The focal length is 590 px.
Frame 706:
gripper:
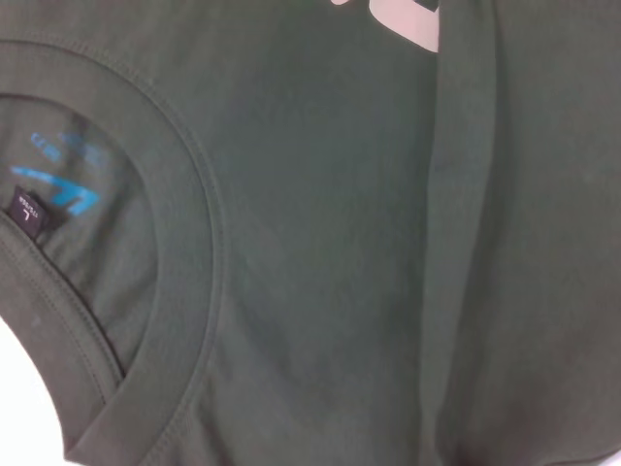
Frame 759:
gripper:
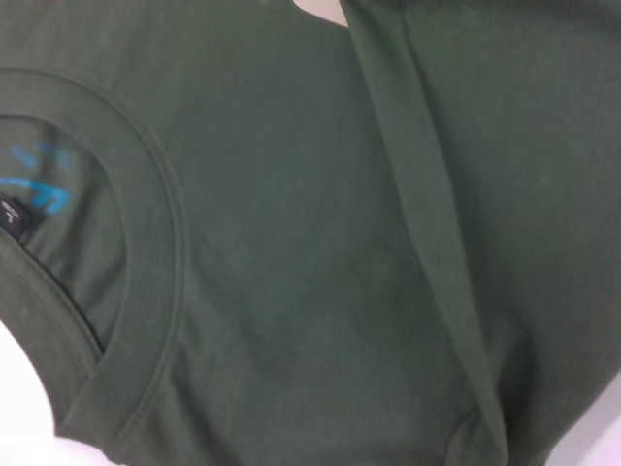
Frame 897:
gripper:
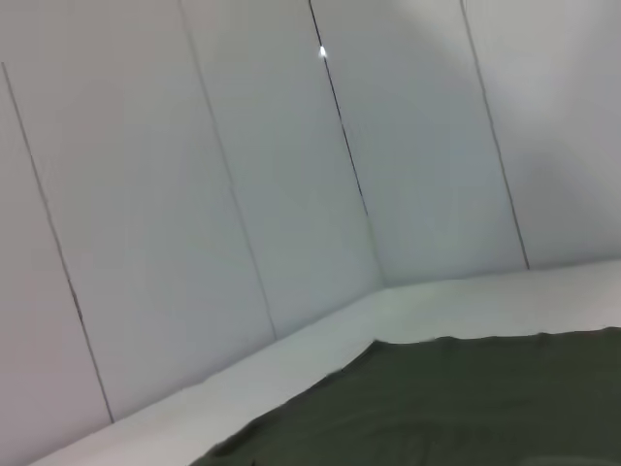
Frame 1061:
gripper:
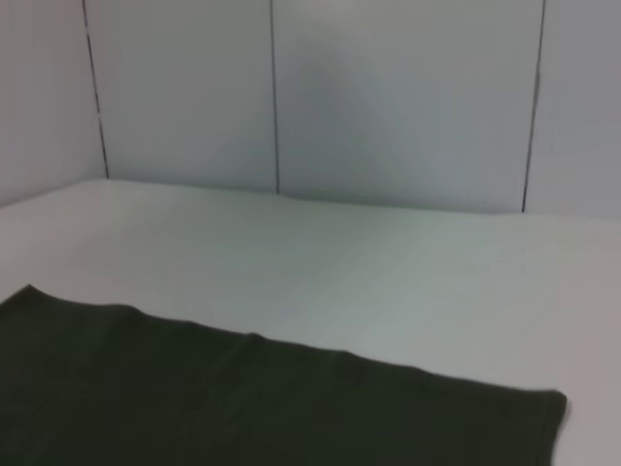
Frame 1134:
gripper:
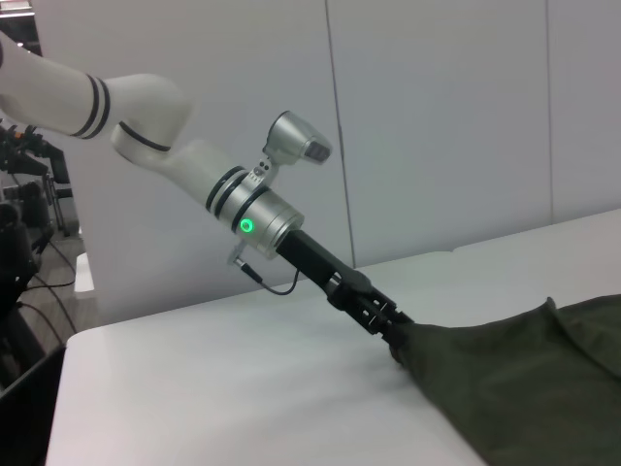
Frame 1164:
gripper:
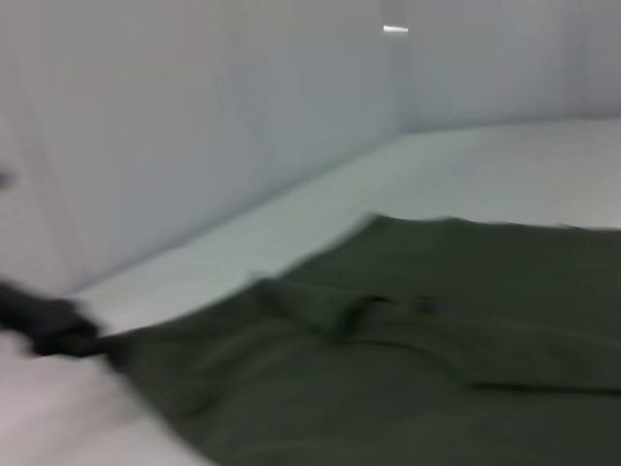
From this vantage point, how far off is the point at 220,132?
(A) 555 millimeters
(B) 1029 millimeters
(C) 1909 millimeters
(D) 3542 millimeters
(B) 1029 millimeters

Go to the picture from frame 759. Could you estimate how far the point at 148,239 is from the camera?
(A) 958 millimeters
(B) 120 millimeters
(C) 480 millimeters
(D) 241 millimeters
(D) 241 millimeters

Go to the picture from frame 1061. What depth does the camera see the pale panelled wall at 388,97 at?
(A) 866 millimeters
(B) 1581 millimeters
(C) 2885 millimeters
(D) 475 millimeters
(A) 866 millimeters

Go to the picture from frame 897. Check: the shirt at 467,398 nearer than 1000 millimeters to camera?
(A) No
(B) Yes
(B) Yes

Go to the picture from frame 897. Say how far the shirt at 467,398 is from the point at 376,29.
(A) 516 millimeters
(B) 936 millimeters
(B) 936 millimeters

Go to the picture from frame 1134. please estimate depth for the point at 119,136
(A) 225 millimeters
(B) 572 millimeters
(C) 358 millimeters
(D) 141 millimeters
(B) 572 millimeters

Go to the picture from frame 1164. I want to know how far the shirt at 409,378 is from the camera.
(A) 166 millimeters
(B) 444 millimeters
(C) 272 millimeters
(B) 444 millimeters

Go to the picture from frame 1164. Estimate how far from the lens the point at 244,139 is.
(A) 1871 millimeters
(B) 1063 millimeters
(B) 1063 millimeters

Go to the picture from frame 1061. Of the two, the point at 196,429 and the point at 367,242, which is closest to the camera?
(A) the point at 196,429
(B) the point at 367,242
(A) the point at 196,429

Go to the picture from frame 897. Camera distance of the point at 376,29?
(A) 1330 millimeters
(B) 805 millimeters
(A) 1330 millimeters

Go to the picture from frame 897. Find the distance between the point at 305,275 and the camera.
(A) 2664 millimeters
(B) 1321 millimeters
(B) 1321 millimeters

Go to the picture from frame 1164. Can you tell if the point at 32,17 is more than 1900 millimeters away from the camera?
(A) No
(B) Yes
(A) No

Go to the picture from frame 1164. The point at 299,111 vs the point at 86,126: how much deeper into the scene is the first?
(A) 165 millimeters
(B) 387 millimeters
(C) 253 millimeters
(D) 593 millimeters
(C) 253 millimeters

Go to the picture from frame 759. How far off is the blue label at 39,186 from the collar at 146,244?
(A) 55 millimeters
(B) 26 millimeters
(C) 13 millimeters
(A) 55 millimeters

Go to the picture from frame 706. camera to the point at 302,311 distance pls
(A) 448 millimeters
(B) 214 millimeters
(B) 214 millimeters

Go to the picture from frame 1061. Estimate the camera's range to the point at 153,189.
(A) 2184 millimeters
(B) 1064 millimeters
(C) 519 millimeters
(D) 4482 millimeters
(B) 1064 millimeters

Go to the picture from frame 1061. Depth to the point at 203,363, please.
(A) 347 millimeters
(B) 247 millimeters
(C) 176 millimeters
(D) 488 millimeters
(D) 488 millimeters

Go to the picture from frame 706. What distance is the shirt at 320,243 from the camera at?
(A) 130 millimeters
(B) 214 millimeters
(B) 214 millimeters

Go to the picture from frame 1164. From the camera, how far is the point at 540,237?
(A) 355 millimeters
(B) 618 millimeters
(B) 618 millimeters

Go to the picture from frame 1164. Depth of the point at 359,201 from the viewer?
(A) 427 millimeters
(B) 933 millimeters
(B) 933 millimeters

